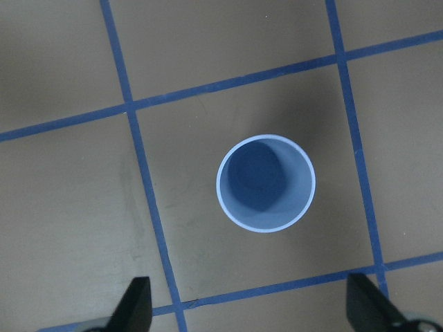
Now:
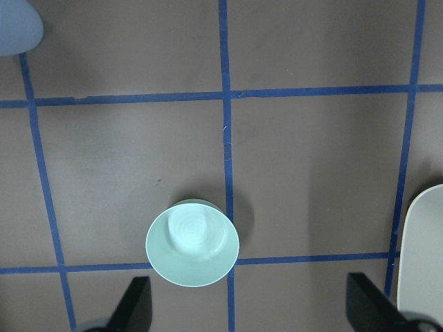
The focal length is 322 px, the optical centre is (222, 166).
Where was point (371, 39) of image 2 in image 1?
[318, 228]
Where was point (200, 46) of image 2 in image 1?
[142, 265]
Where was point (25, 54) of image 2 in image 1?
out of view
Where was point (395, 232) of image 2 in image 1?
out of view
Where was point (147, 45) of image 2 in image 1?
[90, 273]
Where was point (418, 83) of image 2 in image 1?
[384, 261]
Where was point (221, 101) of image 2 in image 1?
[173, 313]
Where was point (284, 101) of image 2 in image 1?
[240, 303]
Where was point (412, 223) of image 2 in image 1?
out of view
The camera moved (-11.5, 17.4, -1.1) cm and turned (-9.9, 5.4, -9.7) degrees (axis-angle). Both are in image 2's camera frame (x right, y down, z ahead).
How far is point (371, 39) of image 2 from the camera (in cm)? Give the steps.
In image 1: (318, 228)
Lens distortion: small
Without the rotation = (318, 228) rotated by (9.9, -5.4, 9.7) degrees = (278, 183)
Shift in y = 183 − 39 = 144 px
Pixels from centre = 183 − 166 = 17 px
Depth = (focal length × move down − pixels from centre × move ahead) ÷ shift = (322 × 17.4 − 17 × (-1.1)) ÷ 144 = (5602.8 − (-18.7)) ÷ 144 = 5621.5 ÷ 144 = 39.0 cm
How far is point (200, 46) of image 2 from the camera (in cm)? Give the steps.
In image 1: (142, 265)
Lens distortion: small
Without the rotation = (142, 265) rotated by (9.9, -5.4, 9.7) degrees = (101, 192)
Shift in y = 192 − 46 = 146 px
Pixels from centre = 192 − 166 = 26 px
Depth = (focal length × move down − pixels from centre × move ahead) ÷ shift = (322 × 17.4 − 26 × (-1.1)) ÷ 146 = (5602.8 − (-28.6)) ÷ 146 = 5631.4 ÷ 146 = 38.6 cm
